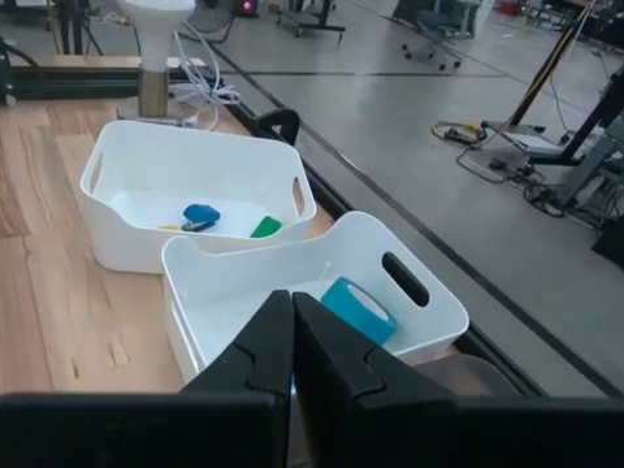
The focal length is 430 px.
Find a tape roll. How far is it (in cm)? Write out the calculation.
Pixel: (345, 299)
Endpoints: (330, 287), (392, 333)
Size in the image = √((392 − 330)² + (333 − 287)²) = 77 px
Physical size ≈ 5.9 cm
Depth = focal length × physical size ÷ size in the image = 430 × 5.9 ÷ 77 = 32.9 cm
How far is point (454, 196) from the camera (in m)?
2.619
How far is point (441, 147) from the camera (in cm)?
318.9
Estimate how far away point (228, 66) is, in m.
3.660
